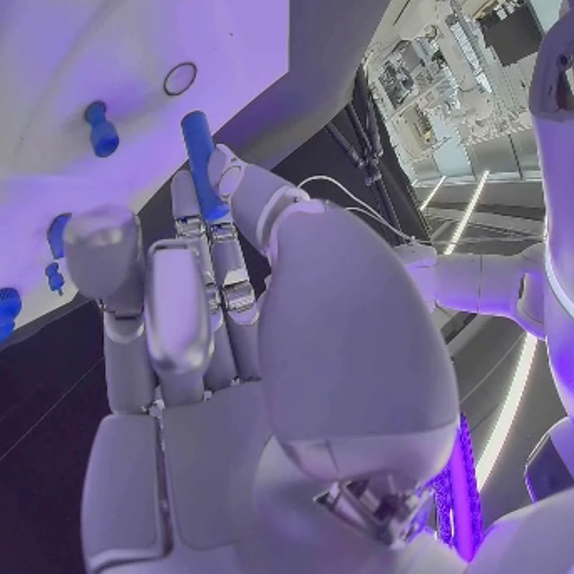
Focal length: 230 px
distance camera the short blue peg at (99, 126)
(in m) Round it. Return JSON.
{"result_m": 0.07}
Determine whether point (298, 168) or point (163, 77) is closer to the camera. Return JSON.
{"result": "point (163, 77)"}
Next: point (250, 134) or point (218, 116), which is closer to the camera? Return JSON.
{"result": "point (218, 116)"}
